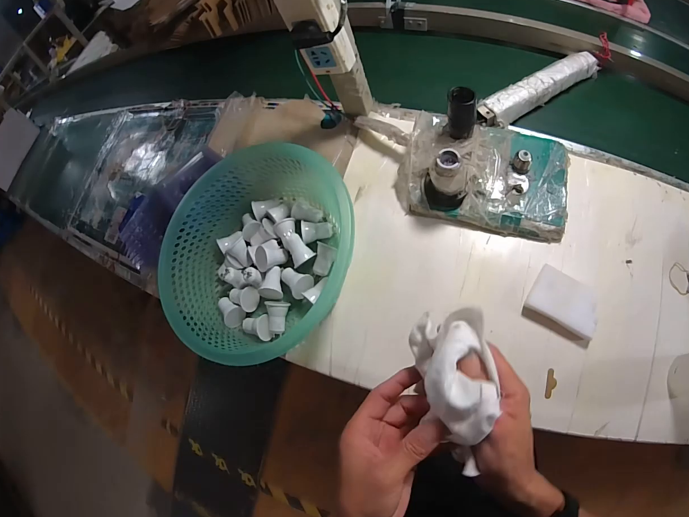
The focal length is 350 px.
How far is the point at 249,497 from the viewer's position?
3.555 feet

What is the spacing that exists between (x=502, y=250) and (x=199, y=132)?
0.634 metres

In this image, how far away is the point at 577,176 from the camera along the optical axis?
414 mm

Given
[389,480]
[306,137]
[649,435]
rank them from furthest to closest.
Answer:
[306,137] → [649,435] → [389,480]

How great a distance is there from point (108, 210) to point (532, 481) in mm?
922

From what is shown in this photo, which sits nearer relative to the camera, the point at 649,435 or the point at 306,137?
the point at 649,435

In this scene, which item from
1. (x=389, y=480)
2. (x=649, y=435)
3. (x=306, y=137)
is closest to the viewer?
(x=389, y=480)

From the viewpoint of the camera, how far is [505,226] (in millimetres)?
411

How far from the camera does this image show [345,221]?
0.371m

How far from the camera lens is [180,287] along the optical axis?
0.447m

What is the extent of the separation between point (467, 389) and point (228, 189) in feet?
1.394

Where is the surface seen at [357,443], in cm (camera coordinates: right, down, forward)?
(0.6, 15.1, 25.5)

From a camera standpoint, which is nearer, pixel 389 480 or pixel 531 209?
pixel 389 480

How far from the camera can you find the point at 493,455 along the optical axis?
0.212 metres

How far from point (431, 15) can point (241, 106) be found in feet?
1.369

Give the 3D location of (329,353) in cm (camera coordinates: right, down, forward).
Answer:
(-2.1, 12.1, 43.3)

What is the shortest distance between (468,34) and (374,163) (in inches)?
14.10

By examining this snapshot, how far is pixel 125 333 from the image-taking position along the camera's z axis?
1.503 m

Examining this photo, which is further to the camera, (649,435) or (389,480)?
(649,435)

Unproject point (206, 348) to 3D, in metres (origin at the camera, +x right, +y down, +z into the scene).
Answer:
(-0.166, 0.104, 0.377)

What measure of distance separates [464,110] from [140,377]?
5.584 feet

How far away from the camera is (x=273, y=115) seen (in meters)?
0.605

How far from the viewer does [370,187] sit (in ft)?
1.618
